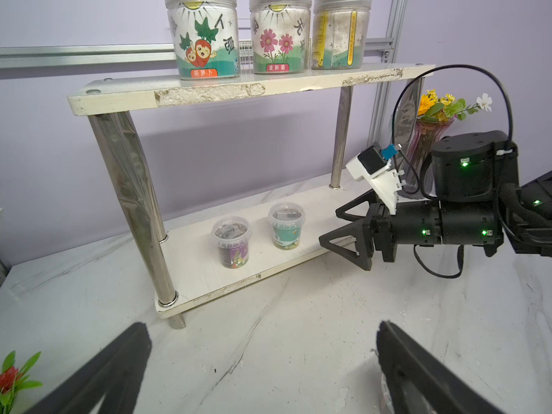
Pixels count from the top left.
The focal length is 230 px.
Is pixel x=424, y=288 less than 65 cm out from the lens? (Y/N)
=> Y
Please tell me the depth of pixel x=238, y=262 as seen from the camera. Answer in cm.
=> 41.0 cm
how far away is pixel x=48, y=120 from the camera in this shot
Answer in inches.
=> 18.3 in
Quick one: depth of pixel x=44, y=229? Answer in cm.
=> 54.6 cm
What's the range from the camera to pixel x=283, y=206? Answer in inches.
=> 18.2 in
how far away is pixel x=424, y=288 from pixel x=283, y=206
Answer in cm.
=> 30.6 cm
